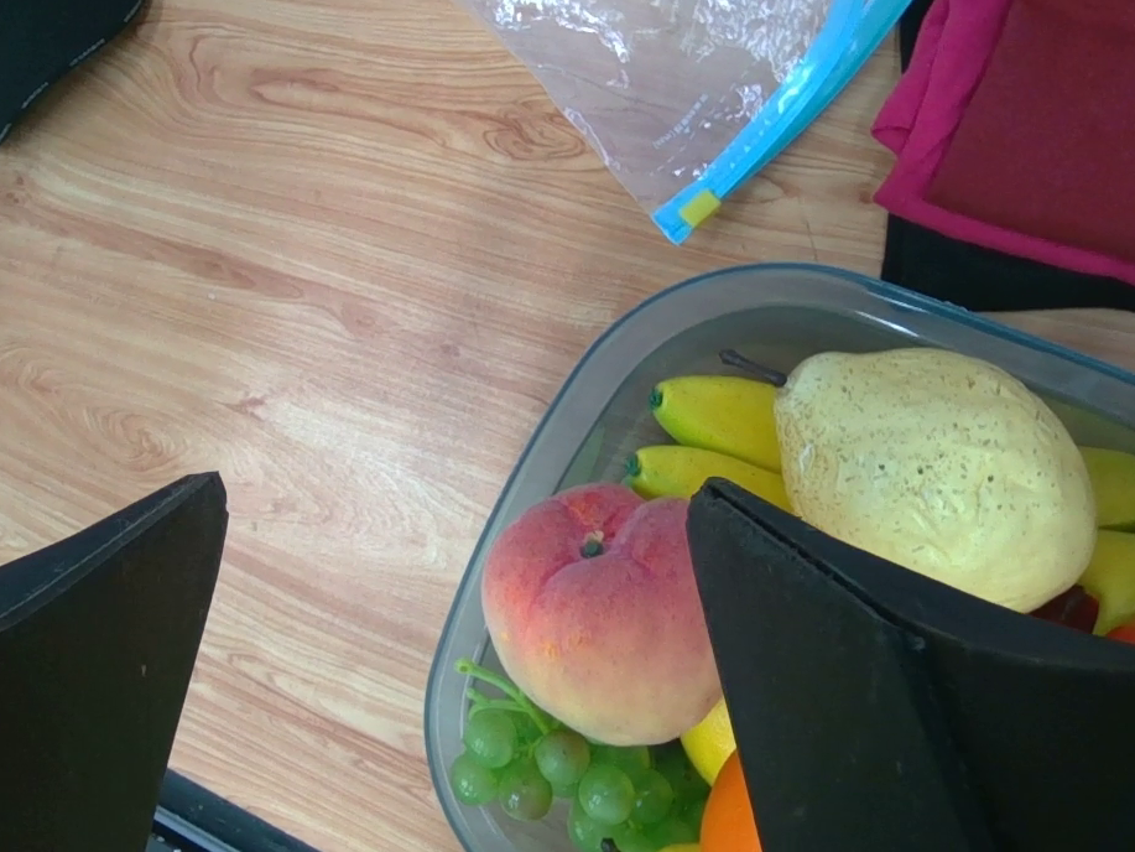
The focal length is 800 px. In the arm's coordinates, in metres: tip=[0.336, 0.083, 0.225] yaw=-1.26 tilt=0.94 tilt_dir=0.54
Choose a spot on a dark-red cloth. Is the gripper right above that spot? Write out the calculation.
Dark-red cloth: pixel (1099, 160)
Going straight down, the gripper lands at: (571, 459)
Offset right in the picture ≈ 0.166 m
Offset up in the picture ≈ 0.096 m
Picture right, in the arm's axes = (cos(yaw), sin(yaw)) = (cos(-1.26), sin(-1.26)) = (0.306, -0.952)
Picture up, in the arm's axes = (-sin(yaw), cos(yaw)) = (0.952, 0.306)
Move = offset right * picture right + offset up * picture up = 0.166 * (0.306, -0.952) + 0.096 * (0.952, 0.306) = (0.142, -0.129) m
Goal = tip + move = (0.336, 0.083) + (0.142, -0.129) = (0.478, -0.046) m
Distance to move = sqrt(0.142^2 + (-0.129)^2) = 0.192 m
Lined up (within 0.02 m)? 0.192 >= 0.02, so no
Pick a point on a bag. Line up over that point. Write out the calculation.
Bag: pixel (692, 55)
Going straight down, the gripper lands at: (571, 459)
Offset right in the picture ≈ 0.041 m
Offset up in the picture ≈ 0.166 m
Picture right, in the arm's axes = (cos(yaw), sin(yaw)) = (cos(-1.26), sin(-1.26)) = (0.306, -0.952)
Picture up, in the arm's axes = (-sin(yaw), cos(yaw)) = (0.952, 0.306)
Move = offset right * picture right + offset up * picture up = 0.041 * (0.306, -0.952) + 0.166 * (0.952, 0.306) = (0.171, 0.012) m
Goal = tip + move = (0.336, 0.083) + (0.171, 0.012) = (0.507, 0.095) m
Distance to move = sqrt(0.171^2 + 0.012^2) = 0.171 m
Lined up to begin with (within 0.02 m)? 0.171 >= 0.02, so no
